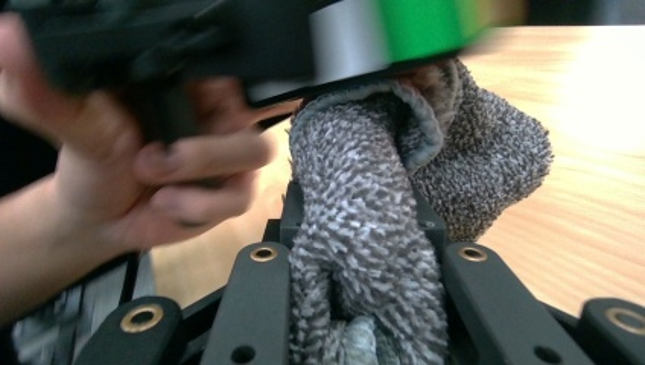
Does the cloth at (365, 228) fall at a range of less than 8 cm from the camera?
yes
Does the spot at (247, 236) fall at a range of less than 50 cm from the camera?
yes
Does the spot at (187, 122) fall at a range of less than 20 cm from the camera?
yes
Does the spot at (92, 104) fall at a range of less than 18 cm from the camera?
yes
Does the spot at (61, 78) fall at a range of less than 16 cm from the camera?
yes
Does the spot at (277, 279) fall at a range of less than 15 cm from the camera?
yes
Is the separation between the spot at (560, 79) and the camera under 90 cm?
yes
Depth to the spot at (130, 225), please.
roughly 16.4 cm
